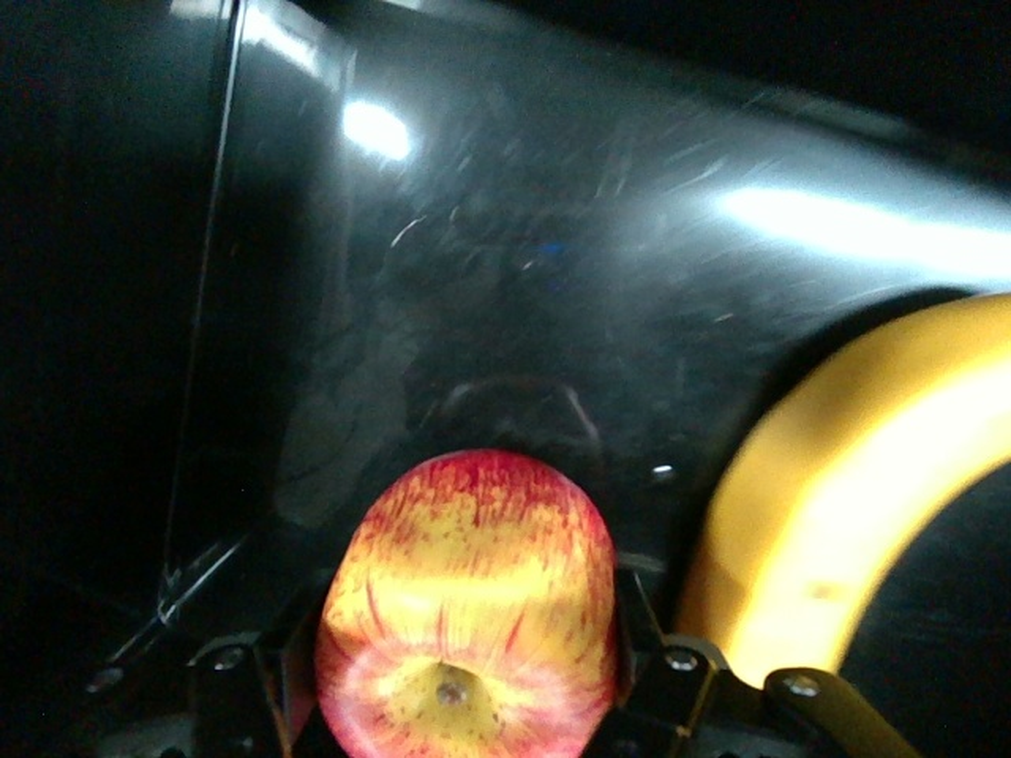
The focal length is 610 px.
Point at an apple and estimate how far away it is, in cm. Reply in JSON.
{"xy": [465, 643], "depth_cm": 11.7}
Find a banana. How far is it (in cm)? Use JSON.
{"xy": [896, 425], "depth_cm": 13.7}
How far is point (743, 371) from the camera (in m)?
0.173
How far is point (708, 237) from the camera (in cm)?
16.5
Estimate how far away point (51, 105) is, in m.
0.127
